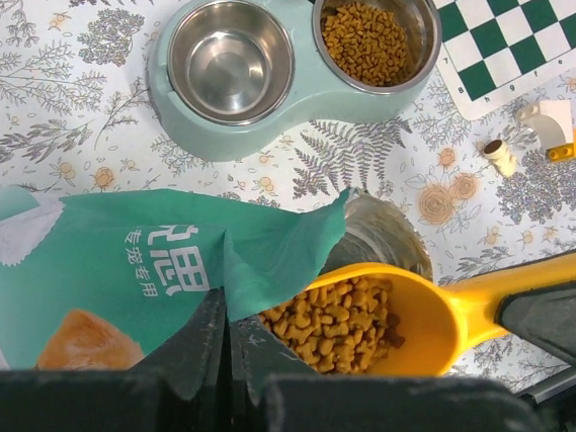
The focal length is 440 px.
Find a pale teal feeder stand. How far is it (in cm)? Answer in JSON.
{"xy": [248, 80], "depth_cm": 44.0}
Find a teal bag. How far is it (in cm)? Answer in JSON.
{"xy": [43, 280], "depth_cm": 18.6}
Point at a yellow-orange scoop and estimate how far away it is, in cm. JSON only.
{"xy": [447, 314], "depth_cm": 17.2}
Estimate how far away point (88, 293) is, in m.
0.176
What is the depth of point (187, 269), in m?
0.157
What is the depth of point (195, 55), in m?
0.428
